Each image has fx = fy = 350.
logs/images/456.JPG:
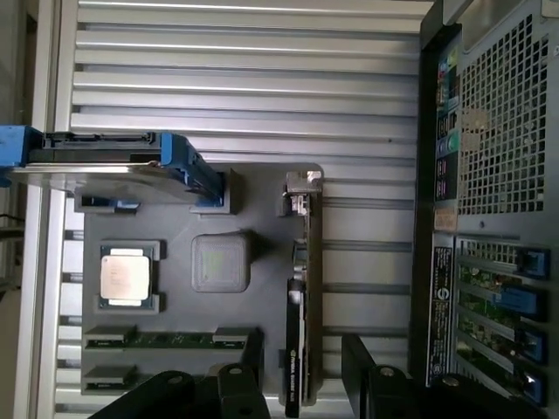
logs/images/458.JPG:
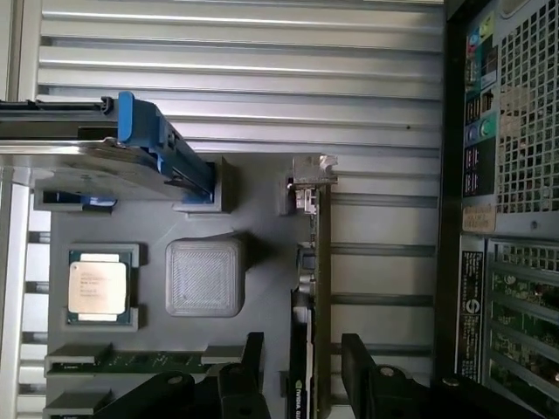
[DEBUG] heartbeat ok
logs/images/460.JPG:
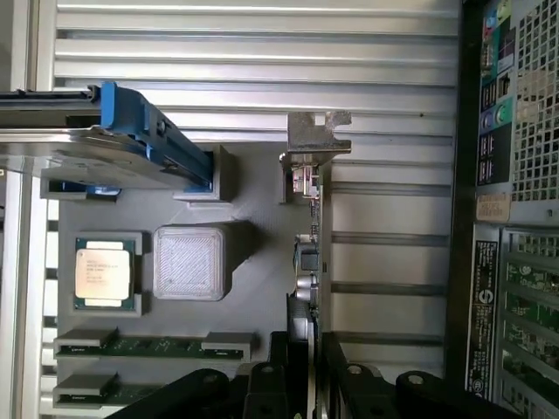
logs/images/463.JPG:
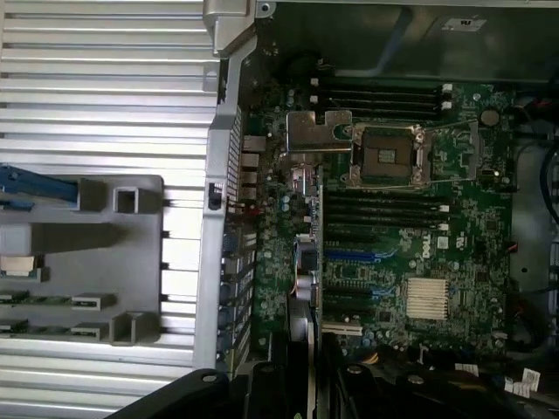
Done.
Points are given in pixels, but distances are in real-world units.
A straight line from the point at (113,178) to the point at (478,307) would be 46 centimeters long.
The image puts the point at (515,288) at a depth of 38 centimeters.
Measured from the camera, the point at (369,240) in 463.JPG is 39 centimeters away.
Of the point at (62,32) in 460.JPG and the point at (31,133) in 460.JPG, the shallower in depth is the point at (31,133) in 460.JPG.
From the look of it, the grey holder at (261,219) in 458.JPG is 27 centimeters from the camera.
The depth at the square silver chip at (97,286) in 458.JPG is 25 centimeters.
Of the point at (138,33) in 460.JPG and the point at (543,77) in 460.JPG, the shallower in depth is the point at (543,77) in 460.JPG.
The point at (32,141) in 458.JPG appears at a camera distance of 12 centimeters.
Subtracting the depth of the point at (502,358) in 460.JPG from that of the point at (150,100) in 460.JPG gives 4 centimeters.
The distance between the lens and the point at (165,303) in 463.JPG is 42 centimeters.
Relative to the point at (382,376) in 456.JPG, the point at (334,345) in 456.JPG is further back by 21 centimeters.
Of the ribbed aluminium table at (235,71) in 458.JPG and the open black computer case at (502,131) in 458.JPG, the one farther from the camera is the ribbed aluminium table.
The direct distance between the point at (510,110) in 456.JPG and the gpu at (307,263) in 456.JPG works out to 16 centimeters.
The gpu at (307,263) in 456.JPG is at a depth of 24 centimeters.
